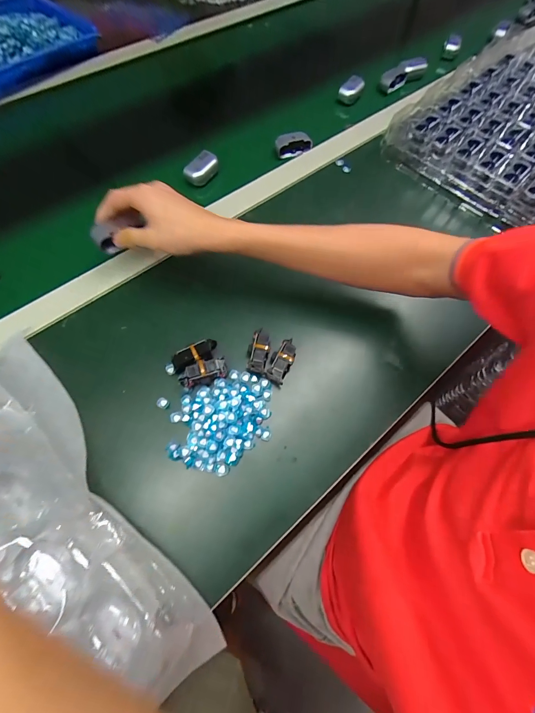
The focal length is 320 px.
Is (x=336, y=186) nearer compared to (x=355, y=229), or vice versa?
(x=355, y=229)

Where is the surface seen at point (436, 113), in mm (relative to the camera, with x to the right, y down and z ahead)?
(272, -391, 507)

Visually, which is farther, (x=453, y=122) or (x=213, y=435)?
(x=453, y=122)

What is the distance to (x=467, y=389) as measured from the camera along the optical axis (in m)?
0.597

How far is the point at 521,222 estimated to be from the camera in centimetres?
45.4

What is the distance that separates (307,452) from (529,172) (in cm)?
57.4

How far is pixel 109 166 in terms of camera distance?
69.4cm

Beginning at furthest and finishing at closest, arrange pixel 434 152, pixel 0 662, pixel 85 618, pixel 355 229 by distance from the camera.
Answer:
pixel 434 152
pixel 355 229
pixel 85 618
pixel 0 662

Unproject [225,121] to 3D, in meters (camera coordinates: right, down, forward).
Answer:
(-0.095, -0.534, 0.716)

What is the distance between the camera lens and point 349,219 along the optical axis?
1.692 ft

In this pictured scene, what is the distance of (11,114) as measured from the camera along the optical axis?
0.571m

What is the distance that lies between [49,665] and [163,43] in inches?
37.32

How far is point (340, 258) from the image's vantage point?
1.120 ft

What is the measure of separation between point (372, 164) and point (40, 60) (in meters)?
0.614

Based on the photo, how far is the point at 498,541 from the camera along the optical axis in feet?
0.647

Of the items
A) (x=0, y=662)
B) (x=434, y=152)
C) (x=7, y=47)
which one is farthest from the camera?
(x=7, y=47)

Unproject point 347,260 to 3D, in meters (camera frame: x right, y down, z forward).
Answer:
(0.087, -0.104, 0.341)

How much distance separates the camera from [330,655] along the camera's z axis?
0.449m

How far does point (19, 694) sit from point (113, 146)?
838 millimetres

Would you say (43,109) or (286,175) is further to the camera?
(43,109)

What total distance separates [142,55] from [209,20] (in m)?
0.209

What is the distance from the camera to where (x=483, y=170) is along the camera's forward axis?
0.456 meters

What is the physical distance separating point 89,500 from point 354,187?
0.554m
